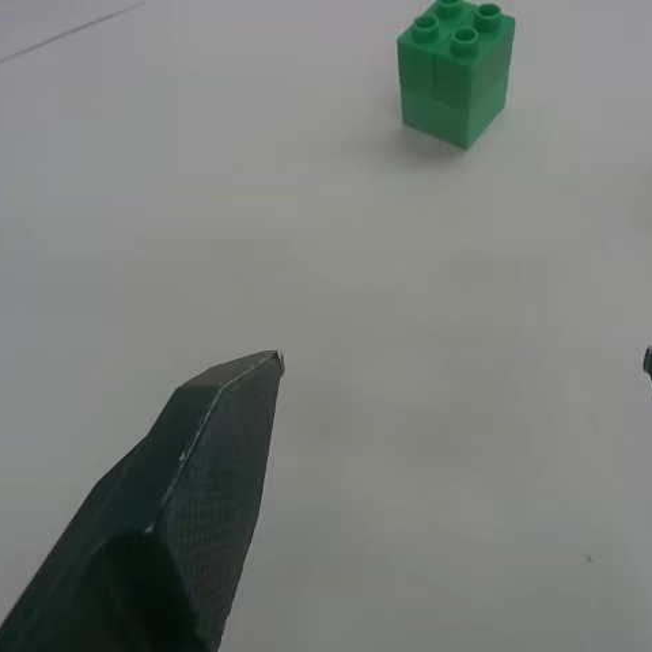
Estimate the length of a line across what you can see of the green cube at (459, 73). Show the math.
Actual size ≈ 4.1 cm
Endpoints: (399, 67), (507, 79)
Size in pixels = √((507 − 399)² + (79 − 67)²) = 109 px
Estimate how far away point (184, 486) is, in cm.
6.0
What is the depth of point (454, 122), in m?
0.201
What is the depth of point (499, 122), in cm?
21.3
